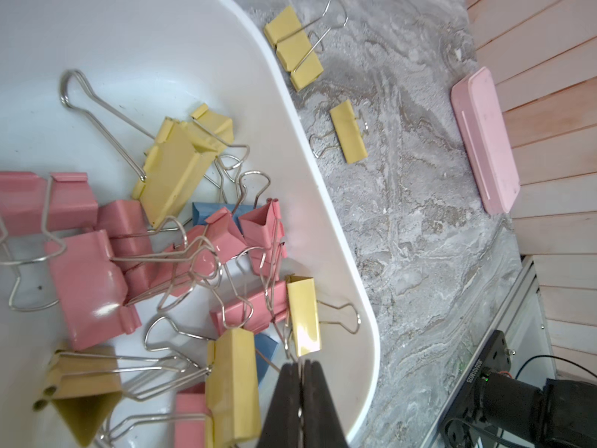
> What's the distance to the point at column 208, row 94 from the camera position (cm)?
15.5 cm
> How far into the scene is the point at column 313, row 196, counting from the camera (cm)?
14.1 cm
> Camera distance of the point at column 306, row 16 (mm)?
227 mm
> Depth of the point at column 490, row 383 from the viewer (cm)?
33.9 cm
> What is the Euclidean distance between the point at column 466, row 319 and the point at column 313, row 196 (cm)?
34.8 cm
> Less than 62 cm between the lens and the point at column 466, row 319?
Yes
